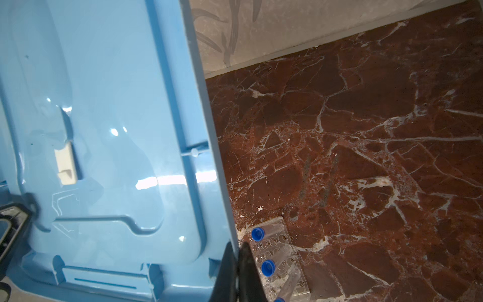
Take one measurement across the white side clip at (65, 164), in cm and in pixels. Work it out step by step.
Physical span ≈ 2.6 cm
Opposite edges: (62, 149), (69, 184)
Apparent span = √((69 - 62)² + (184 - 149)²) = 36 px
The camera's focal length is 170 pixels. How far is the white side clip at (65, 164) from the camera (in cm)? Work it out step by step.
Depth = focal length × physical span / apparent span = 170 × 2.6 / 36 = 12.3 cm
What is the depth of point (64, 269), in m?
0.149
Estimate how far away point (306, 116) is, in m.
0.402
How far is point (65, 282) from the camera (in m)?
0.150
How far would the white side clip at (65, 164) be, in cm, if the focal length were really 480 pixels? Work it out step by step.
Depth = focal length × physical span / apparent span = 480 × 2.6 / 36 = 34.7 cm
